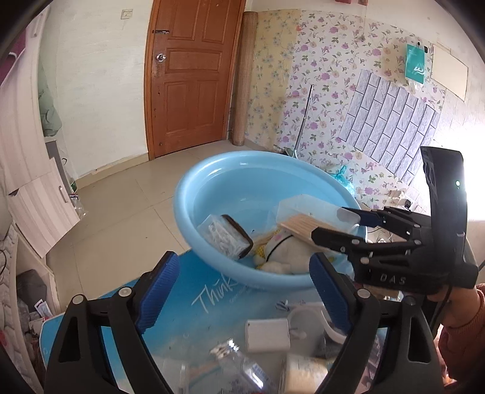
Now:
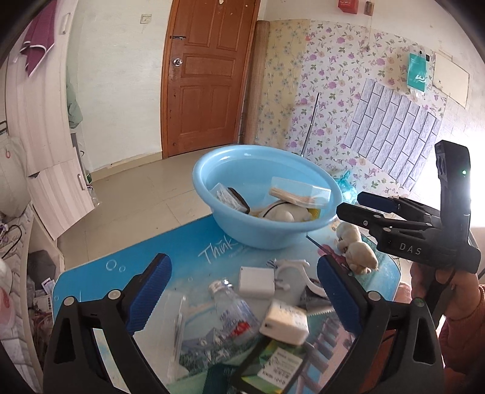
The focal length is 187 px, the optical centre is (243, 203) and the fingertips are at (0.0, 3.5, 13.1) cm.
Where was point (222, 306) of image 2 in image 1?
[231, 373]
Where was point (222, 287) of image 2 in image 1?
[228, 351]
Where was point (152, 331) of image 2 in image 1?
out of view
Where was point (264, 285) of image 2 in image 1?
[277, 342]
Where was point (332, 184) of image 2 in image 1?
[344, 192]
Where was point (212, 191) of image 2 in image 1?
[200, 228]
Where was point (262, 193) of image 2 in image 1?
[264, 209]
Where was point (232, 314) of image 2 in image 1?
[243, 385]
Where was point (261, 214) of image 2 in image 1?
[268, 248]
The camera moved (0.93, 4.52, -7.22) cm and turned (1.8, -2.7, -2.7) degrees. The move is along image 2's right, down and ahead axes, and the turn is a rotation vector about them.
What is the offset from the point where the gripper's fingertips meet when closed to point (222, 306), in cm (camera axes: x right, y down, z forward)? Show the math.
Same point in image 1: (231, 373)
Lens distortion: too large to triangulate
Depth by eye: about 18.5 cm
Right of the camera: about -2.3 cm
Down from the camera: about 11.5 cm
From the fingertips = (right, down, depth) - fingertips = (-2.3, 11.5, 18.5) - (0.0, 3.5, 13.1) = (-2.3, 8.0, 5.4) cm
Between the fingers? no
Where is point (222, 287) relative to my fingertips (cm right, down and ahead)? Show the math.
Same point in image 1: (228, 351)
Lens distortion: too large to triangulate
Depth by eye: about 20.3 cm
Right of the camera: about -2.4 cm
Down from the camera: about 9.9 cm
From the fingertips = (right, down, depth) - fingertips = (-2.4, 9.9, 20.3) - (0.0, 3.5, 13.1) = (-2.4, 6.4, 7.2) cm
Between the fingers? no
